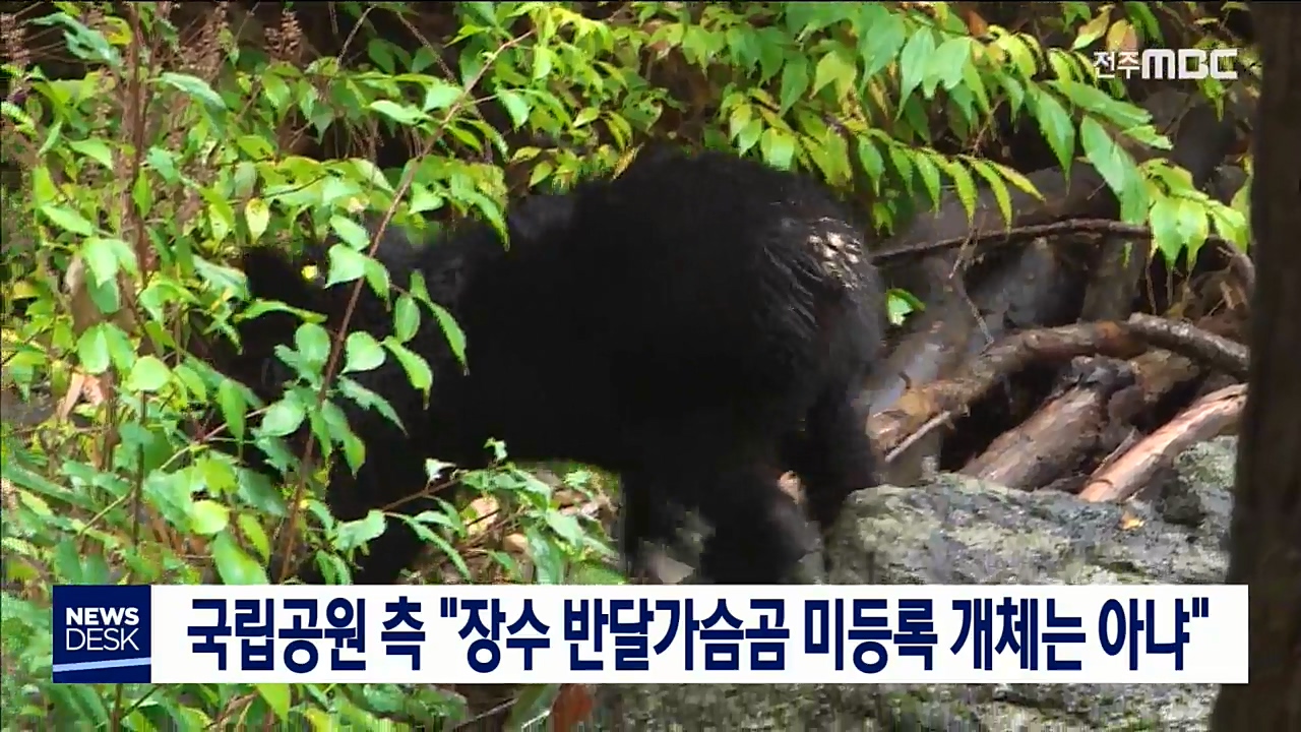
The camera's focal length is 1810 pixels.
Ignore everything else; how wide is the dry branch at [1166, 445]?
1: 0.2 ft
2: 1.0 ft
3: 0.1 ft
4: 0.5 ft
1

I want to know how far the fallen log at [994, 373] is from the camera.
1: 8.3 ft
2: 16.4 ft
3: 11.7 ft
3

